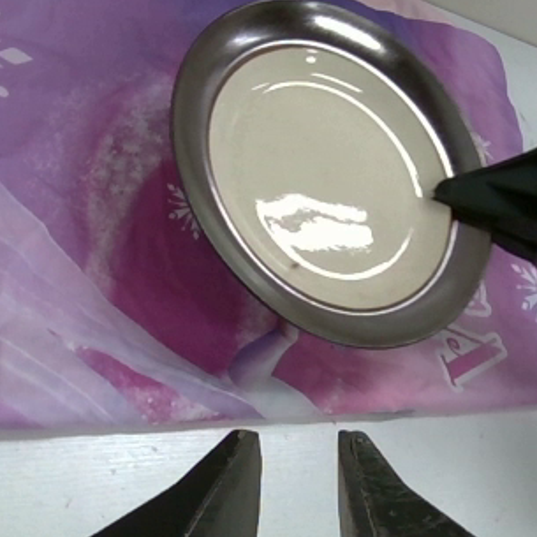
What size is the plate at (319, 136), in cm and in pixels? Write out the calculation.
Actual span: about 21.8 cm
Edges: (224, 18), (441, 328)
Apparent span = sqrt((441 - 224)^2 + (328 - 18)^2) = 378 px
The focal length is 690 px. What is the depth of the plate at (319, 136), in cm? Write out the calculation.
Distance from the camera = focal length * actual span / apparent span = 690 * 21.8 / 378 = 39.8 cm
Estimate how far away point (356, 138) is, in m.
0.448
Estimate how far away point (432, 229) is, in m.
0.452
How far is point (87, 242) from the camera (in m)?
0.401
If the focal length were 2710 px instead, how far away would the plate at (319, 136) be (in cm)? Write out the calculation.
Distance from the camera = focal length * actual span / apparent span = 2710 * 21.8 / 378 = 156.3 cm
